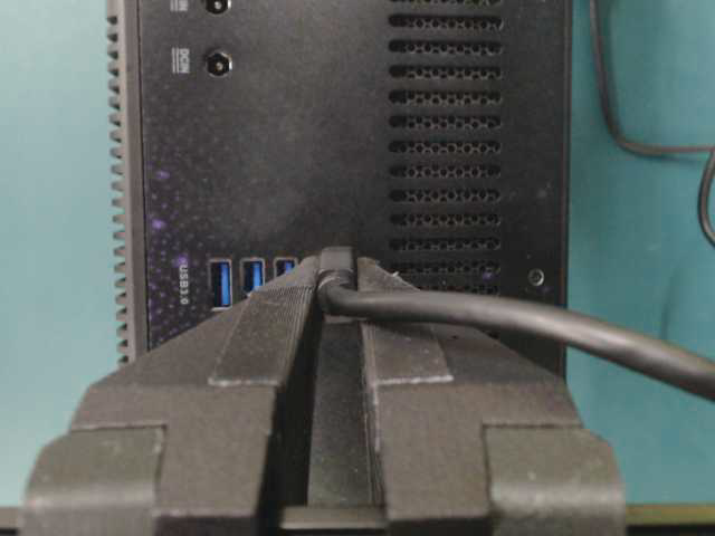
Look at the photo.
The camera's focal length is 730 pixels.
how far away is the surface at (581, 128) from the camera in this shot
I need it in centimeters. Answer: 38.6 cm
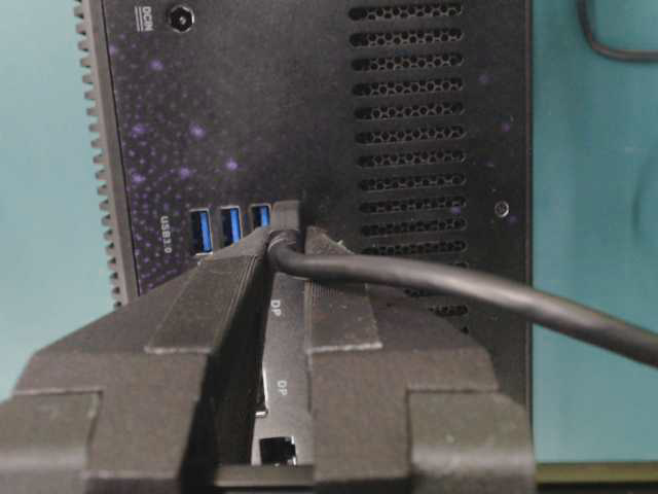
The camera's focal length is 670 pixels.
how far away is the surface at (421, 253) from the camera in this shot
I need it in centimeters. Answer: 18.8 cm
